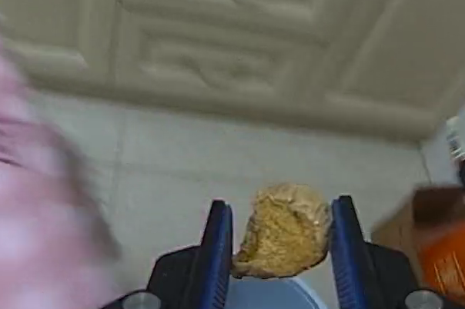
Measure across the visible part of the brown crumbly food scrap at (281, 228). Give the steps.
Real size ≈ 2.5 cm
Edge pixels: (277, 277), (286, 183)
Size in pixels = √((286 − 277)² + (277 − 183)²) = 94 px
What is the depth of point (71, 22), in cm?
83.0
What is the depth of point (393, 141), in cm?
125.6
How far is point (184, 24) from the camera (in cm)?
86.1
